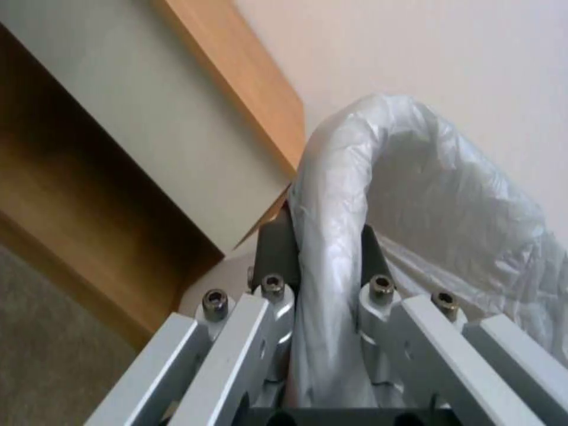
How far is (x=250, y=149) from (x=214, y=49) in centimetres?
10.7

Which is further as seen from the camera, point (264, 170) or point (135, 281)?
point (135, 281)

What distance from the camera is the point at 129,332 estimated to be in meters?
0.55

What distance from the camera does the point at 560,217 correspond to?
0.78m

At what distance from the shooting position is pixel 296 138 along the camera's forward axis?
492 mm

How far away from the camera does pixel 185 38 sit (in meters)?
0.33

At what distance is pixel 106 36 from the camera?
33.6cm

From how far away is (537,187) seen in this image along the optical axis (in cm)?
75.1

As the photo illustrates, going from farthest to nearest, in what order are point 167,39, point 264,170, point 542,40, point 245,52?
point 542,40 → point 245,52 → point 264,170 → point 167,39

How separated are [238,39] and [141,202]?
1.241ft

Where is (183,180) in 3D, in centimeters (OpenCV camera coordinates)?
(-14.0, -3.4, 40.5)

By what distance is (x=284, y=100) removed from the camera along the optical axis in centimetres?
56.8

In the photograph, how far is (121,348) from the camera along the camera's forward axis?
0.56 meters

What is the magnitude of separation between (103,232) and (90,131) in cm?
21.6

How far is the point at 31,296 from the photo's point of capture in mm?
484

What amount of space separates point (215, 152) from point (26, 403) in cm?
40.0

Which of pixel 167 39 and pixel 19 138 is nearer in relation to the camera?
pixel 167 39

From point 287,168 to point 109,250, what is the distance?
0.41 metres

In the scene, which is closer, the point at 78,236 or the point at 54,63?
the point at 54,63

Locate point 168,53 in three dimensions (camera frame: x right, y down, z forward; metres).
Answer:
(-0.136, -0.141, 0.339)

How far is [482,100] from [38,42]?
83.3 cm

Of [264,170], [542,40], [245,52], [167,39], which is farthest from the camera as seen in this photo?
[542,40]

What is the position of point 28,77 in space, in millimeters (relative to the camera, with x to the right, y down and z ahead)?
(-406, -161, 455)
